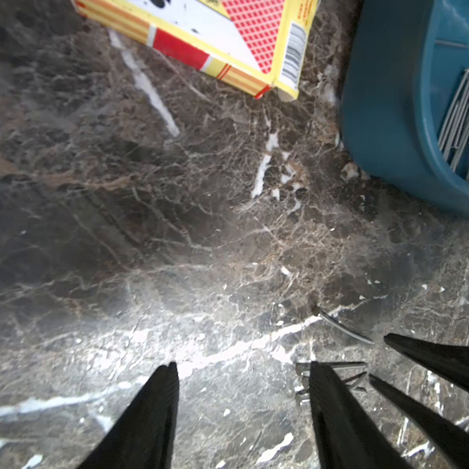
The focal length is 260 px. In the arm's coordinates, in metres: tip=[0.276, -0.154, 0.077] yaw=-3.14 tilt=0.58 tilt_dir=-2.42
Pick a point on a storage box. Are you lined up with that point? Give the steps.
Storage box: pixel (240, 40)
Going straight down, the gripper lands at: (197, 311)
Gap right in the picture: about 0.017 m
Gap up in the picture: about 0.131 m
Picture right, in the arm's axes = (cos(yaw), sin(yaw)) = (cos(-3.14), sin(-3.14)) = (-1.000, -0.002)
Picture up, in the arm's axes = (-sin(yaw), cos(yaw)) = (0.002, -1.000)
Move = gap right * picture right + gap up * picture up = 0.017 * (-1.000, -0.002) + 0.131 * (0.002, -1.000) = (-0.017, -0.131) m
Goal = tip + move = (0.276, -0.154) + (-0.017, -0.131) = (0.259, -0.285) m
Distance to move = sqrt((-0.017)^2 + (-0.131)^2) = 0.132 m
Lined up (within 0.02 m)? 0.132 >= 0.02, so no
